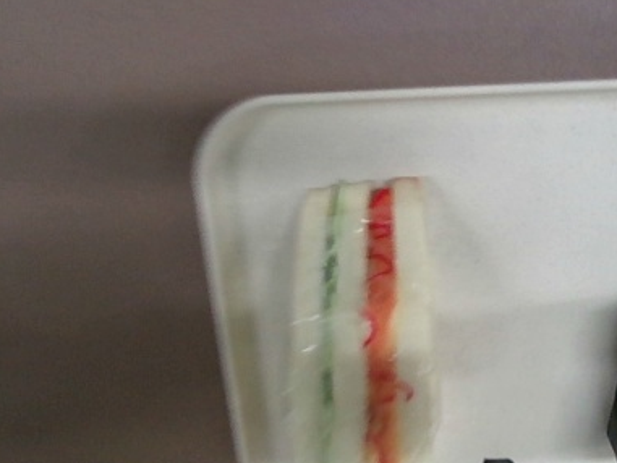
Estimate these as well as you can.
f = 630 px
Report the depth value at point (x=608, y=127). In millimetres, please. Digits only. 237
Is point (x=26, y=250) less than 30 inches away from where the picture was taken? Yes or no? yes
